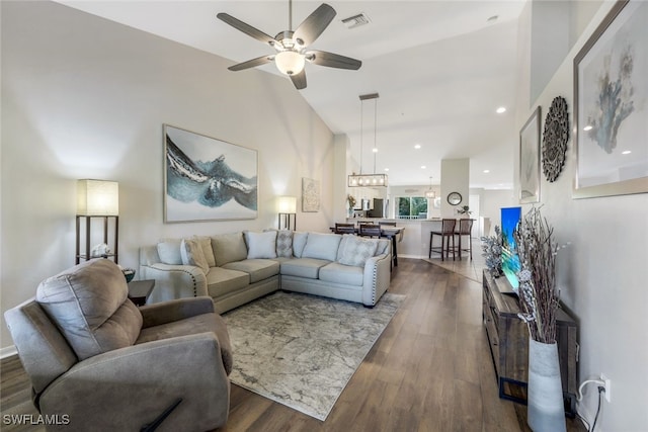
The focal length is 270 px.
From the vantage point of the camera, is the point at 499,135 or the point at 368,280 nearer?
the point at 368,280

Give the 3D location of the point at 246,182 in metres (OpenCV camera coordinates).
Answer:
(-1.36, -0.59, 4.80)

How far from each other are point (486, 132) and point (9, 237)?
8.14 metres

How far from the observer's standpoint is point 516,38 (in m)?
3.66

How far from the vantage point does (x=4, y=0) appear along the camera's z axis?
2260 mm

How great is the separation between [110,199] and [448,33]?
4.55 meters

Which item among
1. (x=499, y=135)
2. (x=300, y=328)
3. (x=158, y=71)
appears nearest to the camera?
(x=300, y=328)

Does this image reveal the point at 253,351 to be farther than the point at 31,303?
Yes

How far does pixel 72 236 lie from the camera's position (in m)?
2.70

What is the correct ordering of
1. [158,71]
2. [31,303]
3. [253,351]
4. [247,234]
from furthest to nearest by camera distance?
[247,234]
[158,71]
[253,351]
[31,303]

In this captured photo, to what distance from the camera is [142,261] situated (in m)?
3.19

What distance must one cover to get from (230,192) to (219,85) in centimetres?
165

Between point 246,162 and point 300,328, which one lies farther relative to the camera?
point 246,162

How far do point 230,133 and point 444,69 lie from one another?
3715mm

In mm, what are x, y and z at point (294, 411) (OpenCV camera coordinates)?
(-186, 1217, 1708)

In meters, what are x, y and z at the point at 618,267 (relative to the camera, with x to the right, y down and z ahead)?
(1.42, 0.25, 1.33)

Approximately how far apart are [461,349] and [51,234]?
3.92m

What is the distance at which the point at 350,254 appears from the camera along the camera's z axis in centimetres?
398

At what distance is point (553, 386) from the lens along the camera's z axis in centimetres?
148

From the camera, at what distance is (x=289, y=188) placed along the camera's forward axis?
5938 millimetres

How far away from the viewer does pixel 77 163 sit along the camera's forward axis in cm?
272

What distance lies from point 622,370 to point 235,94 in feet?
16.8

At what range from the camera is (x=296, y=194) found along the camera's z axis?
20.2 ft
